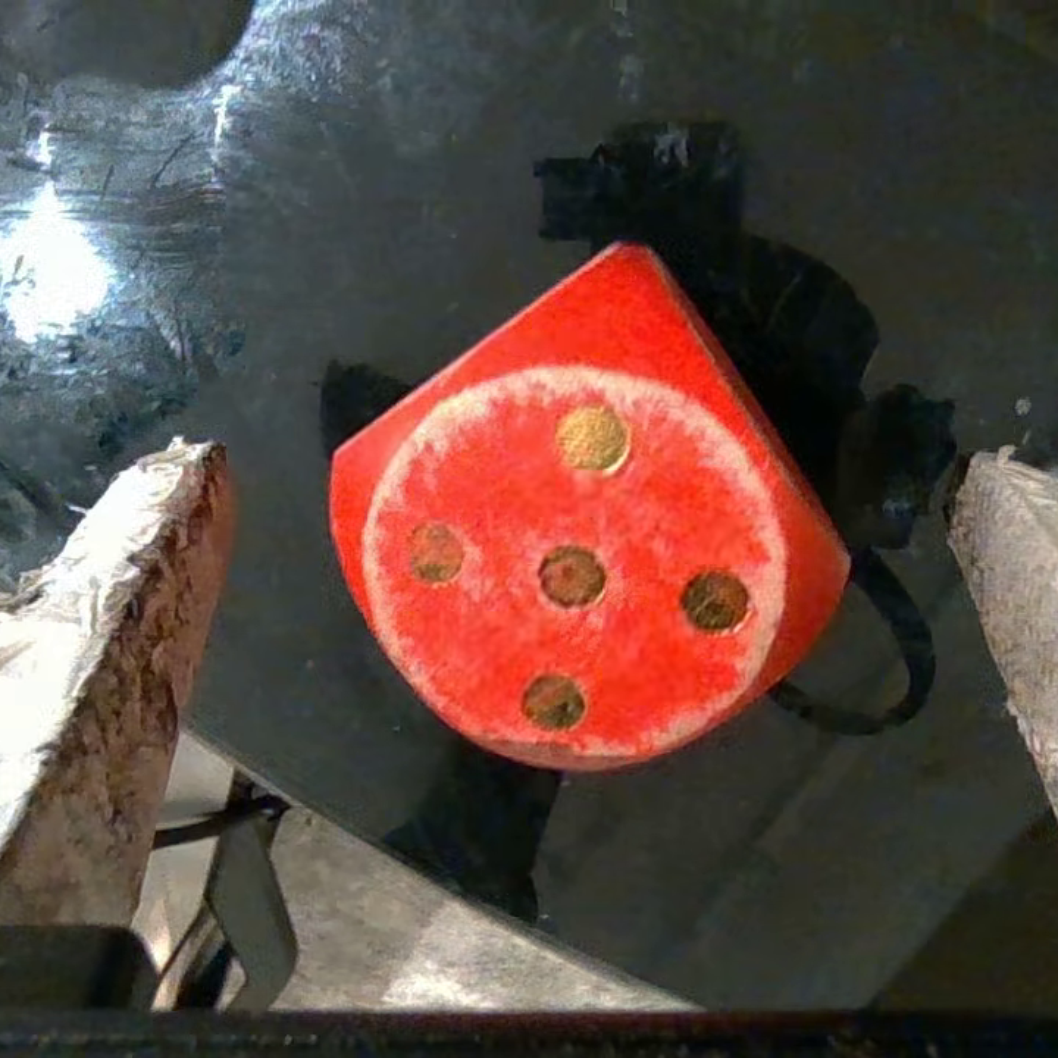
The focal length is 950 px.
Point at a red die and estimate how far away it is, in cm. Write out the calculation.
Position in the image: (597, 556)
Edges: (455, 362), (715, 724)
Span in pixels = √((715 - 455)² + (724 - 362)²) = 446 px
Real span ≈ 4.7 cm
Distance from the camera = focal length · real span / span in pixels = 950 · 4.7 / 446 = 10.0 cm
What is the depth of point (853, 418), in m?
0.14
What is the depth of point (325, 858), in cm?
72.0
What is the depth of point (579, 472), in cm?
9.4
